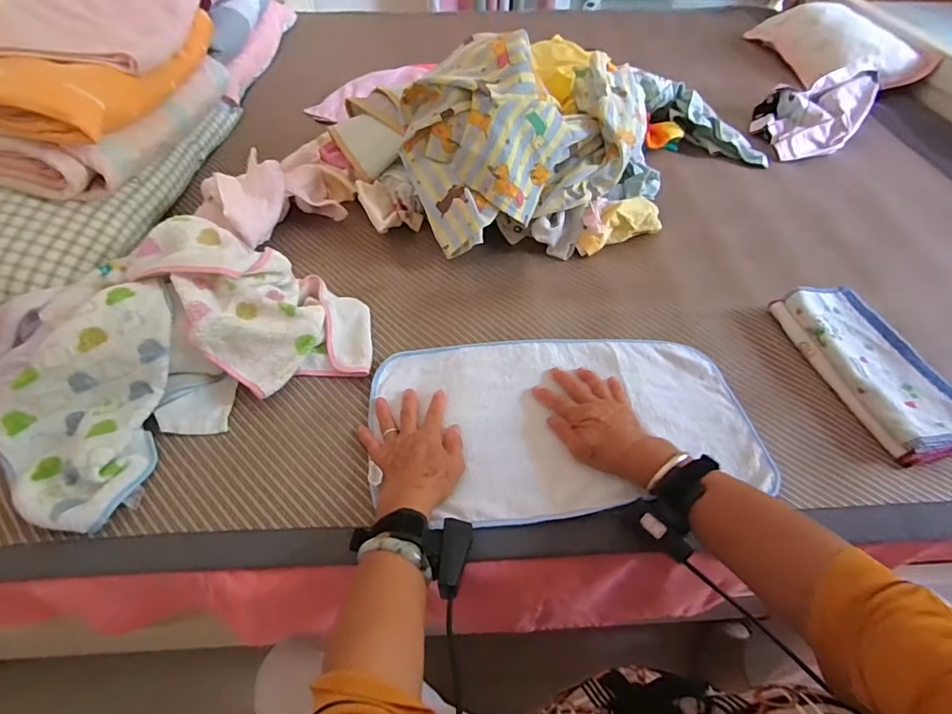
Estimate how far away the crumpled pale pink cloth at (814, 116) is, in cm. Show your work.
Edge pixels: (749, 130), (879, 89)
True span ~ 29.3 cm
Apparent span = sqrt((879 - 749)**2 + (130 - 89)**2) = 136 px
Focal length ~ 470 px
Depth = focal length * true span / apparent span = 470 * 29.3 / 136 = 101.3 cm
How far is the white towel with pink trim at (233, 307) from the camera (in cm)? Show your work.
Edge pixels: (142, 239), (368, 374)
True span ~ 35.2 cm
Apparent span = sqrt((368 - 142)**2 + (374 - 239)**2) = 263 px
Depth = focal length * true span / apparent span = 470 * 35.2 / 263 = 62.9 cm
